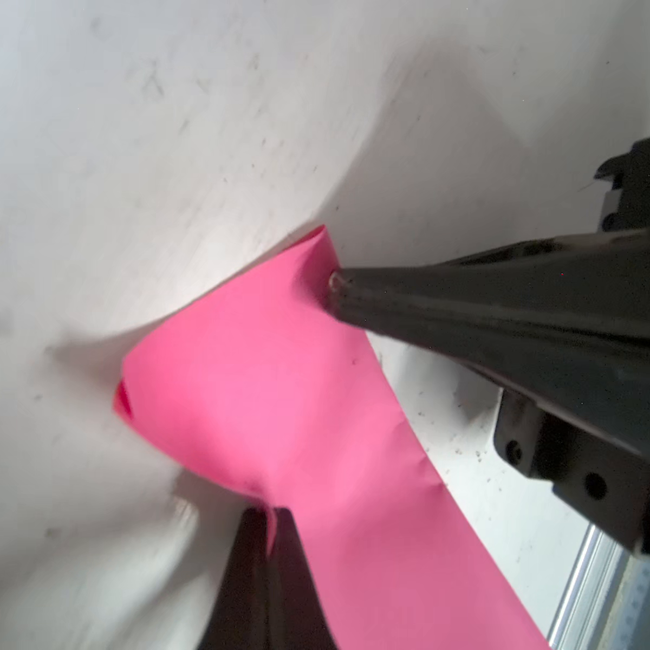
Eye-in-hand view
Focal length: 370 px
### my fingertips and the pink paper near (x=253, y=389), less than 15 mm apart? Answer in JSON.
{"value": false}

